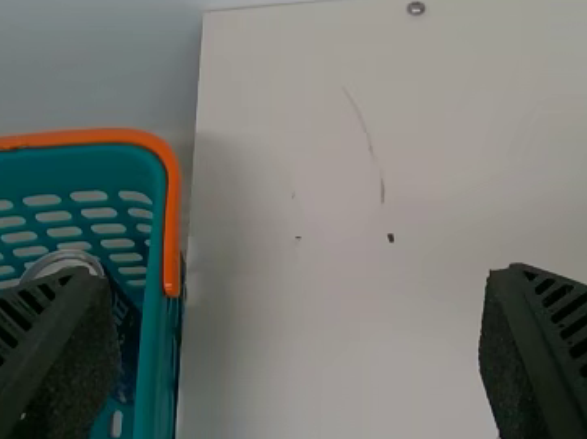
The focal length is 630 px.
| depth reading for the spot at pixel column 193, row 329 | 37.6 centimeters |
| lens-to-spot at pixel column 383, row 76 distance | 45.9 centimeters |
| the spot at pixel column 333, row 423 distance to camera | 33.8 centimeters |
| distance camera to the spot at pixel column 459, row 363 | 34.5 centimeters |
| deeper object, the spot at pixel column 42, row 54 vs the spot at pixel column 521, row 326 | The spot at pixel column 42, row 54 |
